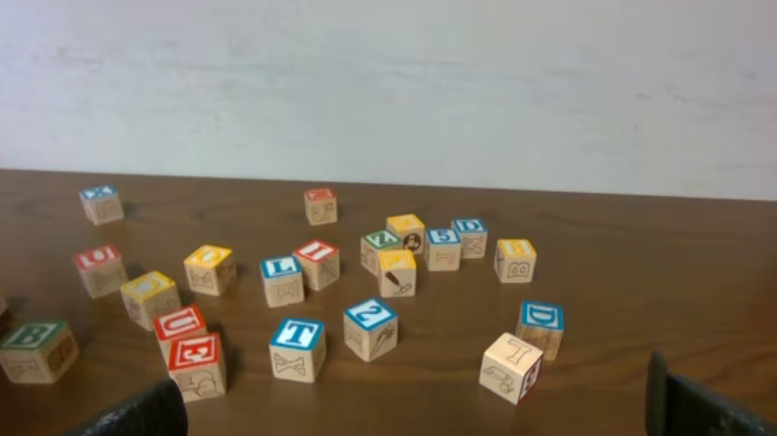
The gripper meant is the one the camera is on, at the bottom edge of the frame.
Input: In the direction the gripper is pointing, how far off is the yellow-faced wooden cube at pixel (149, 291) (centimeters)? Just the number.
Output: 23.0
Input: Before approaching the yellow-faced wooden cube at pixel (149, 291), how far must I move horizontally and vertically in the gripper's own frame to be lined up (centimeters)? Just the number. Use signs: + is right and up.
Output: -20.0, -9.9
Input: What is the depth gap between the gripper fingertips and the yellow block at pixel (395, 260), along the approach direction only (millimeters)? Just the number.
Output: 290
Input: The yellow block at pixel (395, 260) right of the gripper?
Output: no
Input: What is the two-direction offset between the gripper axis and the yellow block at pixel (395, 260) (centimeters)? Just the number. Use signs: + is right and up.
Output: -1.6, -10.1
